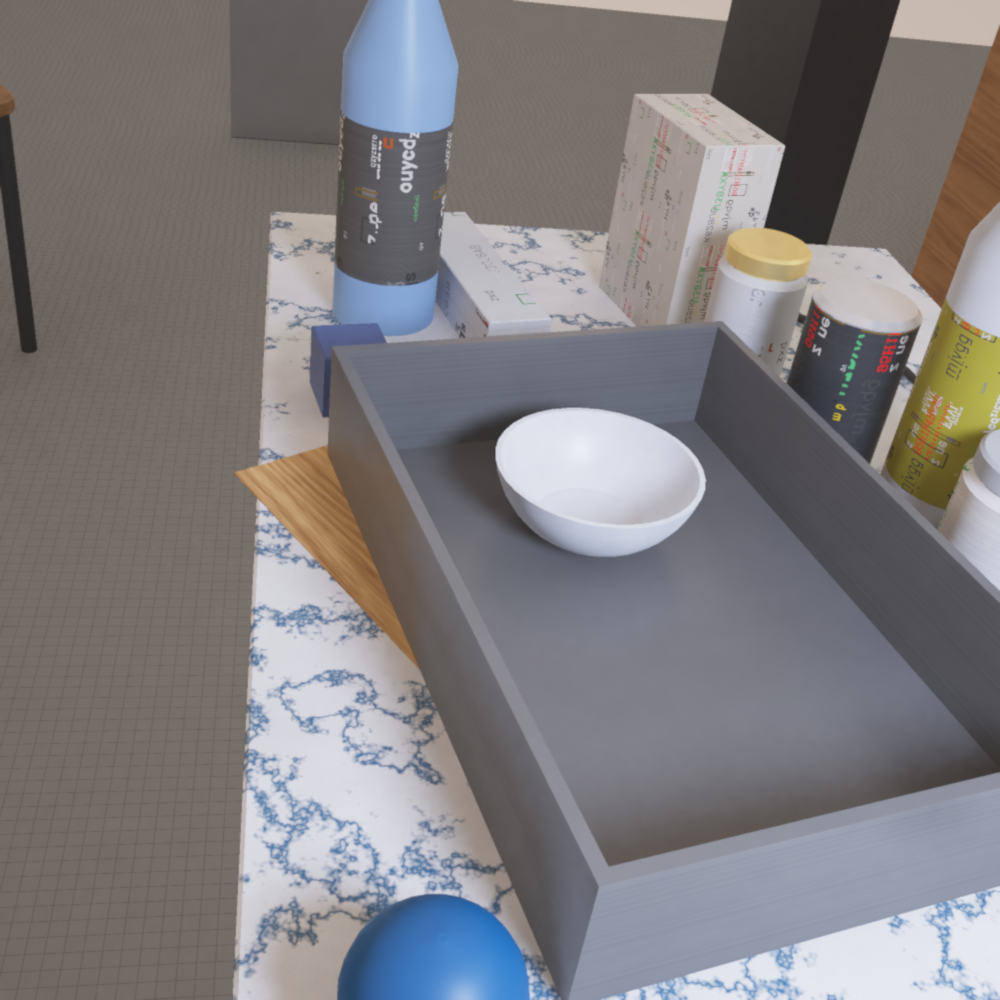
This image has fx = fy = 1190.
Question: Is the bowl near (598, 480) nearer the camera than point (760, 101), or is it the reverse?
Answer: the bowl near (598, 480)

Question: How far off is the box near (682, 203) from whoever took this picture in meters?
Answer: 0.838 m

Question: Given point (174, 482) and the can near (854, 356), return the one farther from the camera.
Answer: point (174, 482)

